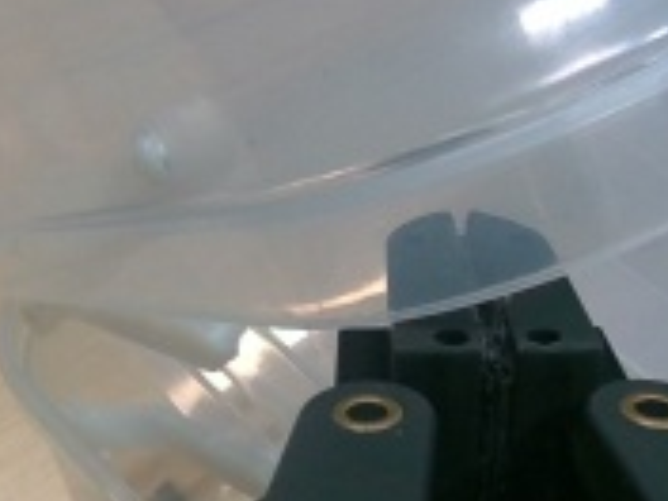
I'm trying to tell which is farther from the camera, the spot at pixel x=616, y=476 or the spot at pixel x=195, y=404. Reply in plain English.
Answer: Of the spot at pixel x=616, y=476 and the spot at pixel x=195, y=404, the camera is farther from the spot at pixel x=195, y=404.
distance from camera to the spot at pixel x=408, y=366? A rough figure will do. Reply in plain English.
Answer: Along the camera's viewing axis, the spot at pixel x=408, y=366 is 9 centimetres out.
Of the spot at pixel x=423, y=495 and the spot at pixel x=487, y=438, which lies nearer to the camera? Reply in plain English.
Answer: Between the spot at pixel x=487, y=438 and the spot at pixel x=423, y=495, the nearer to the camera turns out to be the spot at pixel x=423, y=495.
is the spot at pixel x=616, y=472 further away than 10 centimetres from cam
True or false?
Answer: False
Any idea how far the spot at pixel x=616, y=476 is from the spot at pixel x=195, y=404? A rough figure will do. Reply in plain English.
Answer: The distance separating the spot at pixel x=616, y=476 and the spot at pixel x=195, y=404 is roughly 24 centimetres.
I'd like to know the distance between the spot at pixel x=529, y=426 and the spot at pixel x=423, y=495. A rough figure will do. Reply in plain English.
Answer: A straight line from the spot at pixel x=529, y=426 to the spot at pixel x=423, y=495 would be 2 centimetres long.
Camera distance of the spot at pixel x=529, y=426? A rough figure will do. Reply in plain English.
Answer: The spot at pixel x=529, y=426 lies at roughly 8 centimetres from the camera.
